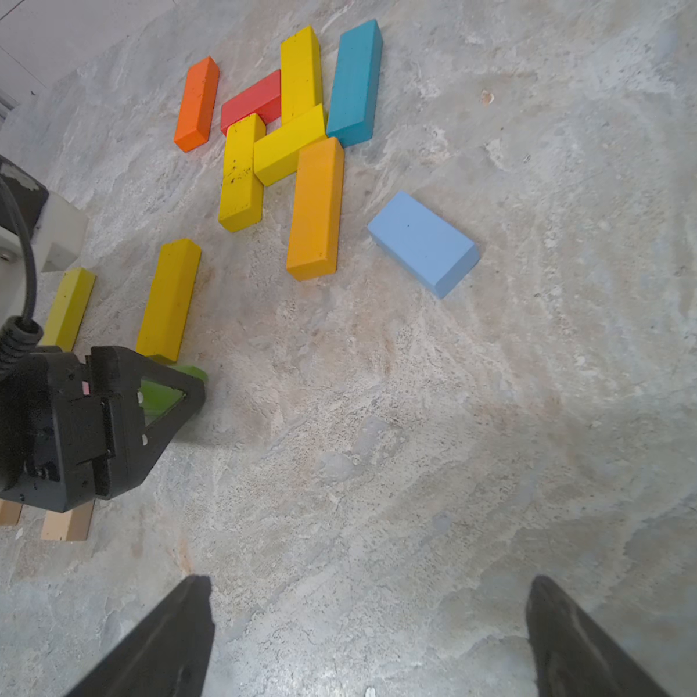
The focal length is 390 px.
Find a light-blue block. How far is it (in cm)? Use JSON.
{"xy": [437, 252], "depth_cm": 20.1}
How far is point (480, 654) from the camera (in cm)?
15.8
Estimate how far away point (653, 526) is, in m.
0.15
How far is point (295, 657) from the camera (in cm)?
18.8
